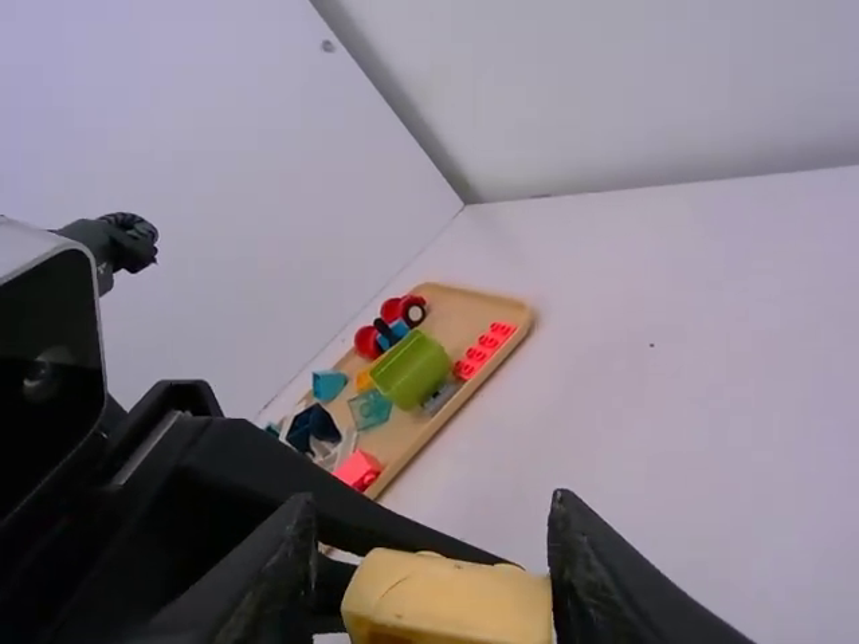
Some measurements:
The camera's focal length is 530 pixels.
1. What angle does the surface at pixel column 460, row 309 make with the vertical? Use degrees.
88 deg
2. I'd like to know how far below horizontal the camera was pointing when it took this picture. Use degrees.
23 deg
